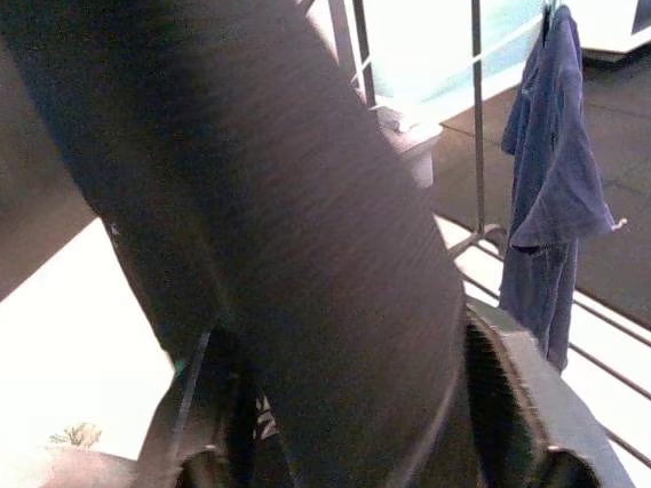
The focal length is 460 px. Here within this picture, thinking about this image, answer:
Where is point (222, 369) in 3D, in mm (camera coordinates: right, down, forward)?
(-17, 21, 77)

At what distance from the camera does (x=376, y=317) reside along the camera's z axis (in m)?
0.066

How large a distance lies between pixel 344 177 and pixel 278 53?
19mm

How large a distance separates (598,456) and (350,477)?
35mm

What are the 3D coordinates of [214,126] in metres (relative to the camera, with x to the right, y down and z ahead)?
(-0.015, -0.016, 0.061)

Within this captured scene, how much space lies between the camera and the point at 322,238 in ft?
0.205

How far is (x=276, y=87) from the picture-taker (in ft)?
0.202

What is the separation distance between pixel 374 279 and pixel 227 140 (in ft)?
0.091

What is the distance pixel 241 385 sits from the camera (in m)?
0.077

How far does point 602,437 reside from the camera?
0.066 meters

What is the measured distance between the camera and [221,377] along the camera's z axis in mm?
76

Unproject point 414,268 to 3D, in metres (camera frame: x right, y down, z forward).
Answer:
(0.013, 0.004, 0.070)

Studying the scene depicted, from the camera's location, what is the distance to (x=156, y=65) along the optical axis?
0.198 ft

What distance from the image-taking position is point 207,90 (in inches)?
2.37

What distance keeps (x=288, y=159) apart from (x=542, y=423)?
0.170ft

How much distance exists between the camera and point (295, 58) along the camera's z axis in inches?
2.50

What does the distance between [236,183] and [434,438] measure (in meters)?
0.051
